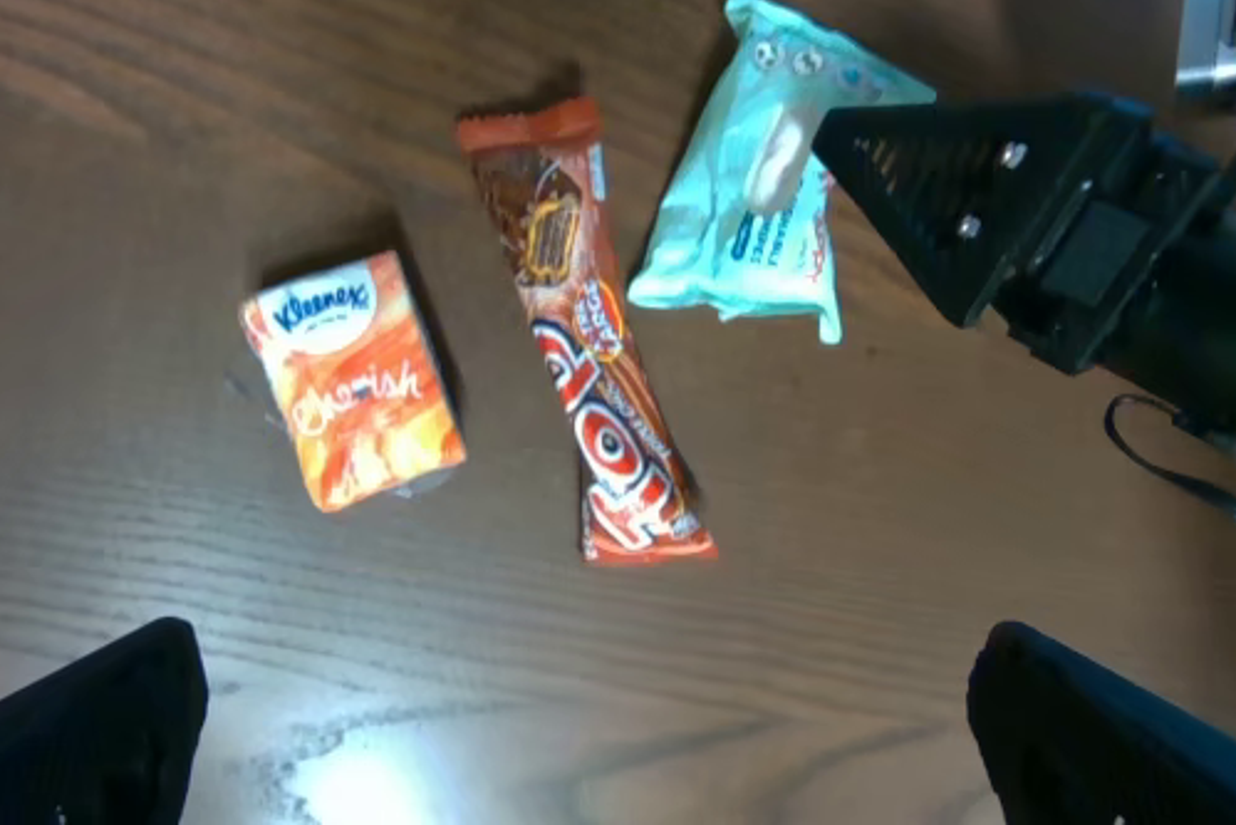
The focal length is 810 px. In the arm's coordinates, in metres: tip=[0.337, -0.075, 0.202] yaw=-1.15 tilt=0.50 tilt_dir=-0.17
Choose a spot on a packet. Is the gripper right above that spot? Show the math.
Packet: pixel (741, 246)
Spot straight below the gripper: (424, 459)
Gap right in the image ≈ 0.111 m
Gap up in the image ≈ 0.073 m
Image right, in the arm's axes = (cos(yaw), sin(yaw)) = (cos(-1.15), sin(-1.15)) = (0.408, -0.913)
Image up, in the arm's axes = (-sin(yaw), cos(yaw)) = (0.913, 0.408)
Move = gap right * image right + gap up * image up = 0.111 * (0.408, -0.913) + 0.073 * (0.913, 0.408) = (0.112, -0.072) m
New position = tip + move = (0.337, -0.075) + (0.112, -0.072) = (0.449, -0.147) m
Length of the move = sqrt(0.112^2 + (-0.072)^2) = 0.133 m
Lined up (within 0.02 m)? 0.133 >= 0.02, so no
